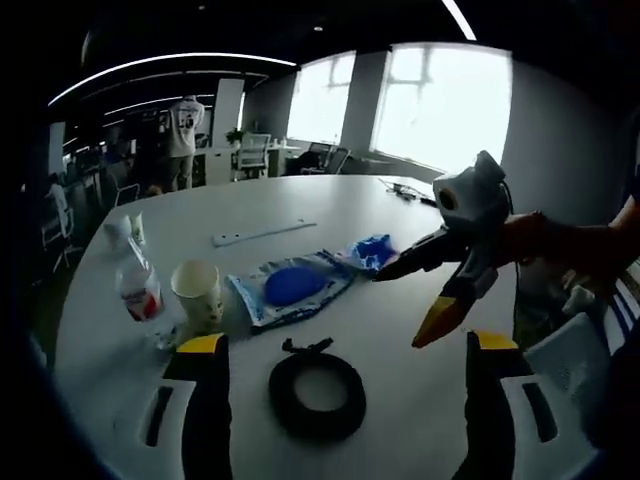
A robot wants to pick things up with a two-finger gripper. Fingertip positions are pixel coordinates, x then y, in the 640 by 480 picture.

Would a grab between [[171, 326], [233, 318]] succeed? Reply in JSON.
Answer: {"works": false, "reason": "slips"}

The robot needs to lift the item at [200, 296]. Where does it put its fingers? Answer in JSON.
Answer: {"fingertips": [[171, 305], [228, 286]]}

